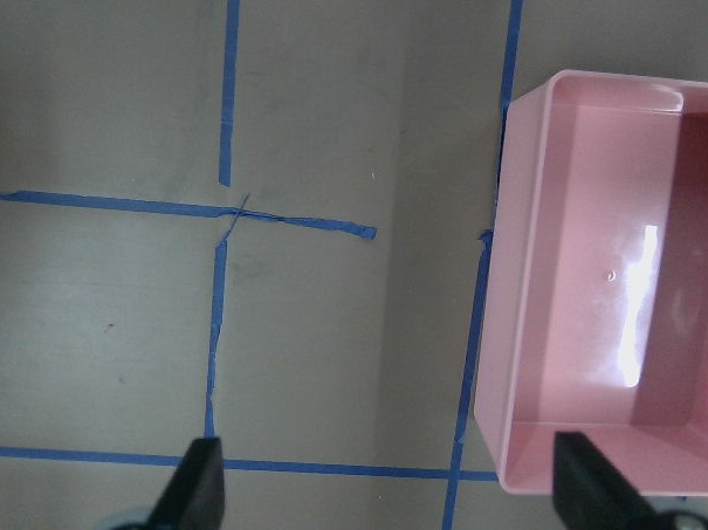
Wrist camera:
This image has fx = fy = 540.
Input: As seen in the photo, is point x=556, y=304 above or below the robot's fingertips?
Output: Above.
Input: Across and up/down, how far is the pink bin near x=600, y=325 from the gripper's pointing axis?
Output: Right 8.9 in, down 1.9 in.
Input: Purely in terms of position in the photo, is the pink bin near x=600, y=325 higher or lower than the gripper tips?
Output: Higher.
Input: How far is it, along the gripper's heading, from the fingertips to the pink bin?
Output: 13.6 in.
